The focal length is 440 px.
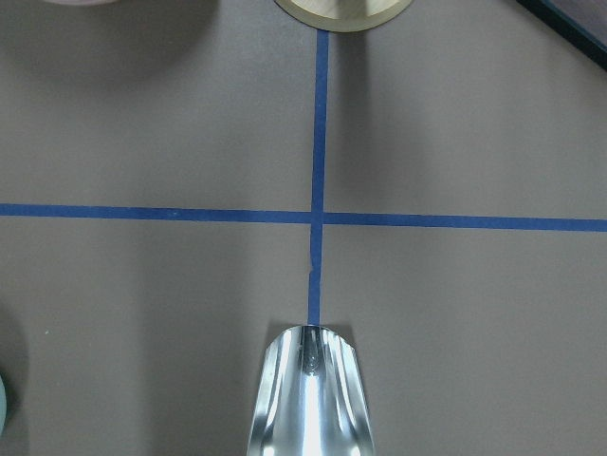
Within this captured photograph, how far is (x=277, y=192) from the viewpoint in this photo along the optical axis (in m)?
0.369

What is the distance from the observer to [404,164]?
37.0cm

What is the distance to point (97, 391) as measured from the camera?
0.366 meters

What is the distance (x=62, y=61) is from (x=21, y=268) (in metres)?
0.177

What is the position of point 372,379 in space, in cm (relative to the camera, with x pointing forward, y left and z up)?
(36.8, -5.7, -12.8)

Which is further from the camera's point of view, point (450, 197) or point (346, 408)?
point (450, 197)

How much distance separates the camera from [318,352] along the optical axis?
35.3cm

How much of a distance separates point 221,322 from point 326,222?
0.122 metres

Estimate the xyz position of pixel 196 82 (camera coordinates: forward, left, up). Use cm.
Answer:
(36.9, 9.1, 12.1)

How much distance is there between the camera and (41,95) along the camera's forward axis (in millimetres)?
368

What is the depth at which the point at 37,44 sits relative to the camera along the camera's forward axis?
0.368 m

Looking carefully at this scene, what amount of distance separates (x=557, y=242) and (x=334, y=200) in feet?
0.629

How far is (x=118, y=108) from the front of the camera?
1.208 feet

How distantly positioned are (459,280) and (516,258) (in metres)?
0.052

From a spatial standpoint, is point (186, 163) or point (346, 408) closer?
point (346, 408)

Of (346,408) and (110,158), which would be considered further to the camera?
(110,158)

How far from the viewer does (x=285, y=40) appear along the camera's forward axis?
0.370m

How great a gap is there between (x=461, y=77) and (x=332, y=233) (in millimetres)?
171

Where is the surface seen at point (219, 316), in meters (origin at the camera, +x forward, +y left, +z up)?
(0.368, 0.071, -0.076)

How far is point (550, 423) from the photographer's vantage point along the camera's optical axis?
1.211 feet

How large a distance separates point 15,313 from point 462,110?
412mm
